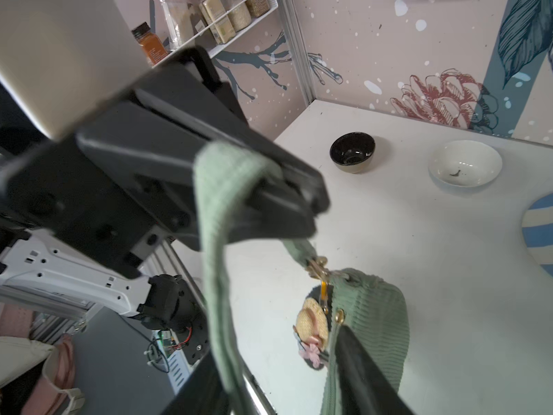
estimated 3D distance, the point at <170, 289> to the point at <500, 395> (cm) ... 56.4
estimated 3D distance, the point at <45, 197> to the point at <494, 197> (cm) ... 63.1
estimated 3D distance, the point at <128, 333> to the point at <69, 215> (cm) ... 66.7
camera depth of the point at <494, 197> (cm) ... 44.8
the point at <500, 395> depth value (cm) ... 30.8
